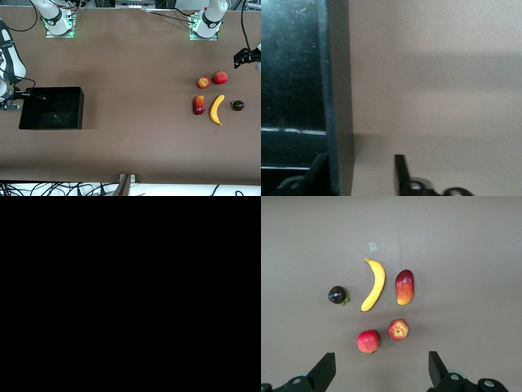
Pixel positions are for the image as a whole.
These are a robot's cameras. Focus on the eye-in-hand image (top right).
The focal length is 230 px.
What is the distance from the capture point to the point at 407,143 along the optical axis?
0.700ft

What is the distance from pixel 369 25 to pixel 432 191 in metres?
0.13

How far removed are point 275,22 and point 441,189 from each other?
8.32 inches

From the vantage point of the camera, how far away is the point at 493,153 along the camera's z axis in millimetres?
218

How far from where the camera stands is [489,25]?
0.18 m

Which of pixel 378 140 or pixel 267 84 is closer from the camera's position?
pixel 267 84

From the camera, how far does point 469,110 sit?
0.671ft

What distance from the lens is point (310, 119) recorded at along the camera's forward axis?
0.623 feet

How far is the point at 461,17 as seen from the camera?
7.08 inches

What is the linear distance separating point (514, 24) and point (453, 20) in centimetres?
4.9

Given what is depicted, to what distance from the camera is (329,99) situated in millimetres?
104

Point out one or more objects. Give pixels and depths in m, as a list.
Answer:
- box wall [335, 61]: 0.109 m

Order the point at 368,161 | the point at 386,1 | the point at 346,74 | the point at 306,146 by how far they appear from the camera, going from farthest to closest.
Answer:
1. the point at 368,161
2. the point at 306,146
3. the point at 386,1
4. the point at 346,74

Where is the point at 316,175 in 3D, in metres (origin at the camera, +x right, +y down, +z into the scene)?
(-0.043, 0.045, 0.129)

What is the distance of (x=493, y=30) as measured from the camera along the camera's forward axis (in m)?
0.18

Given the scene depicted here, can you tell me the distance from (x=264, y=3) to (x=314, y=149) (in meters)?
0.12

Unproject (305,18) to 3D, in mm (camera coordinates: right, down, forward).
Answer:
(-65, -60, 163)

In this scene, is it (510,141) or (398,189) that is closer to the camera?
(398,189)
